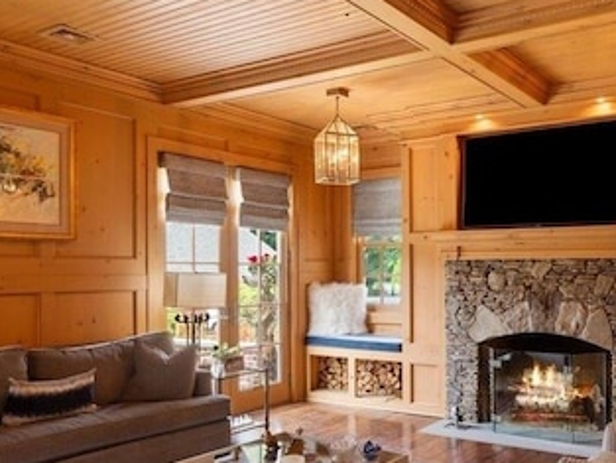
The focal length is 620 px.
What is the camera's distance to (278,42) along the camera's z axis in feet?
14.1

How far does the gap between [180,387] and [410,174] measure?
289 cm

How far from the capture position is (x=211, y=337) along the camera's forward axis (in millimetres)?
5866

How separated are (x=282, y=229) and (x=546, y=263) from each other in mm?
2725

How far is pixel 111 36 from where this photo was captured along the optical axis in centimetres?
436

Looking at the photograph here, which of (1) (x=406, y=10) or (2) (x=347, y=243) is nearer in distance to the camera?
(1) (x=406, y=10)

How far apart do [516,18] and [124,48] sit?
2621 millimetres

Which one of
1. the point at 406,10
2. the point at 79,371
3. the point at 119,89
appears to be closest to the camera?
the point at 406,10

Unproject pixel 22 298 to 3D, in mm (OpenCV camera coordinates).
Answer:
(-1880, 473, 4680)

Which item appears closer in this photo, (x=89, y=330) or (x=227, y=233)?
(x=89, y=330)

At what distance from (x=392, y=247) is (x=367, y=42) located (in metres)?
2.98

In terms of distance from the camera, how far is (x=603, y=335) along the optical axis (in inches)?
181

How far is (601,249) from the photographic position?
4660mm

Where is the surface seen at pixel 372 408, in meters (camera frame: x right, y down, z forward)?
(0.66, 1.77, 6.12)

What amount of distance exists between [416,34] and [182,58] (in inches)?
75.9

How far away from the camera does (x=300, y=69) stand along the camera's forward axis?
4559 millimetres

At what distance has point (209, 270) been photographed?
5.91 meters

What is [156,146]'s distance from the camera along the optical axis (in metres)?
5.49

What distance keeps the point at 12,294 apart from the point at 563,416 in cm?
419

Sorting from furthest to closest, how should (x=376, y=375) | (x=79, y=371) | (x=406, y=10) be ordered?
(x=376, y=375), (x=79, y=371), (x=406, y=10)

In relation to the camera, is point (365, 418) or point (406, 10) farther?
point (365, 418)

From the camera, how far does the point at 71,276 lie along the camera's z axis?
194 inches

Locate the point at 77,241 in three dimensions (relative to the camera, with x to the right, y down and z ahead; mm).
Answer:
(-1622, 89, 4972)
